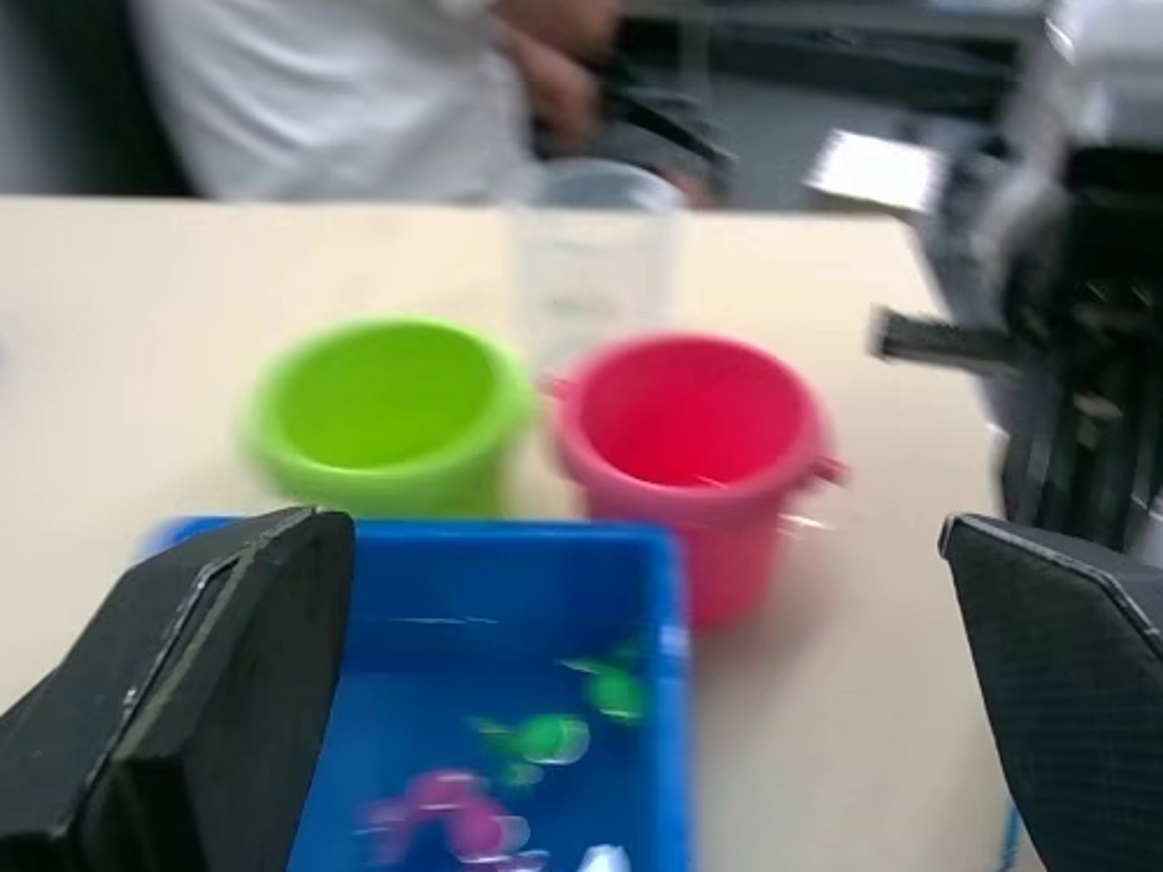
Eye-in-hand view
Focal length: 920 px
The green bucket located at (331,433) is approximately 4.5 inches in width.
